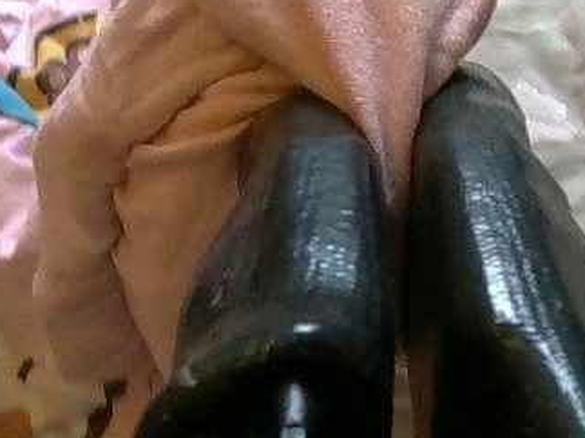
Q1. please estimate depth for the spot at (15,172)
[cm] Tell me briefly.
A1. From the lens, the spot at (15,172) is about 27.6 cm away.

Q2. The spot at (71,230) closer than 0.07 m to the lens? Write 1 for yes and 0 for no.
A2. 0

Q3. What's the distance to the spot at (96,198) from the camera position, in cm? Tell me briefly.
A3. Looking through the camera, the spot at (96,198) is about 11.9 cm away.

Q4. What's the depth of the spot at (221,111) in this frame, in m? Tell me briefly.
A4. The depth of the spot at (221,111) is 0.096 m.

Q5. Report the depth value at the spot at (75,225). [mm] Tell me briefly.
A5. The distance between the lens and the spot at (75,225) is 123 mm.

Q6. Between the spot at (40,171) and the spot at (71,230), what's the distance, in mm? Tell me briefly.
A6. As the crow flies, the spot at (40,171) to the spot at (71,230) is 11 mm.

